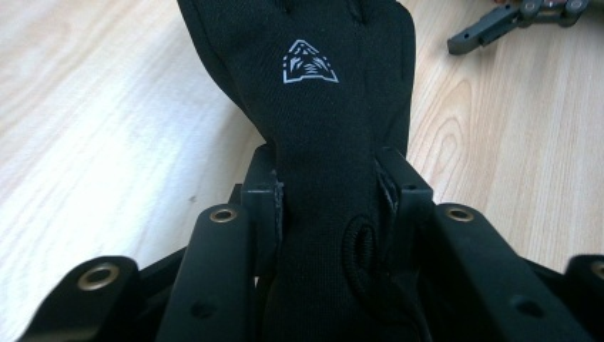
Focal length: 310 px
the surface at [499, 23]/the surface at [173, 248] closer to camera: The surface at [173, 248]
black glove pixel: [328, 107]
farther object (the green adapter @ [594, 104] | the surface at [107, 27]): Not visible
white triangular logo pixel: [308, 63]
